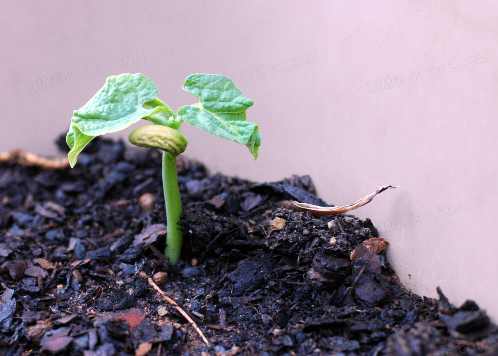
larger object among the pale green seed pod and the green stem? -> the green stem
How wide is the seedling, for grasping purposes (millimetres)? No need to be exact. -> 53 mm
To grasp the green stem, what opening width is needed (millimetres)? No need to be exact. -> 5 mm
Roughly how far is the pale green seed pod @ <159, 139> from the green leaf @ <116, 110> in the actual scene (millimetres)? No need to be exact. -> 17 mm
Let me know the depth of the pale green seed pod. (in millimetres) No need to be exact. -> 140 mm
